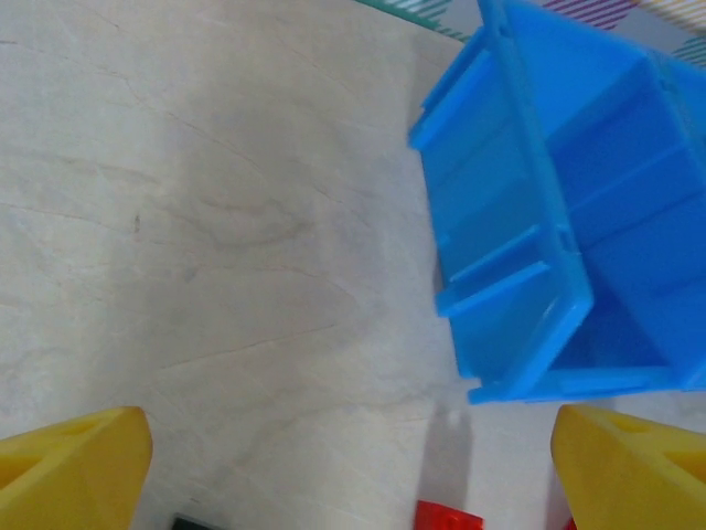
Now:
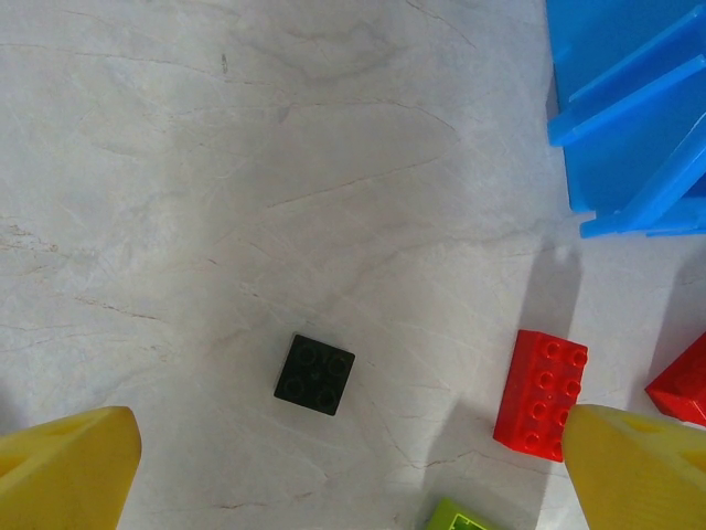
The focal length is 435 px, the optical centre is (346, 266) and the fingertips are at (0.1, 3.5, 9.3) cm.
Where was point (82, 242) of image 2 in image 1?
out of view
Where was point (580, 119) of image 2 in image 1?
[461, 296]
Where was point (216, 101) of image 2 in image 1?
[123, 257]
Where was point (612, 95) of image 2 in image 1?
[484, 280]
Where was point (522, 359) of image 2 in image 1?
out of view
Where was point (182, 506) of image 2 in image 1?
out of view
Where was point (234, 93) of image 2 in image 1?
[142, 251]
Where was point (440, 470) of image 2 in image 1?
out of view
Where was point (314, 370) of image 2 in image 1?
out of view
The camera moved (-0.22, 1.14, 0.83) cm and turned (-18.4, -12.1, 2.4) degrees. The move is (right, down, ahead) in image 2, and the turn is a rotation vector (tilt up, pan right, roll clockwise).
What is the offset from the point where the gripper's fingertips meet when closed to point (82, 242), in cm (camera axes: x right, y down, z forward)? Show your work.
Same point in image 1: out of view, so can't triangulate
Depth by eye ~ 21.4 cm
Right of the camera ~ -13.2 cm
Down from the camera ~ -1.2 cm
Offset = (right, down, depth) - fingertips = (-13.2, -1.2, 21.4) - (0.1, 3.5, 9.3) = (-13.3, -4.7, 12.1) cm
If I closed now, would that point be between the fingertips? no
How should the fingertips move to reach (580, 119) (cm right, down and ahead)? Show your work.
Same point in image 1: (461, 296)
Lens distortion: small, but there's too little parallax to triangulate reliably
Depth by eye ~ 23.0 cm
Right of the camera ~ 12.5 cm
Down from the camera ~ -7.9 cm
Offset = (right, down, depth) - fingertips = (12.5, -7.9, 23.0) - (0.1, 3.5, 9.3) = (12.4, -11.4, 13.7) cm
If I closed now, would that point be between the fingertips? no
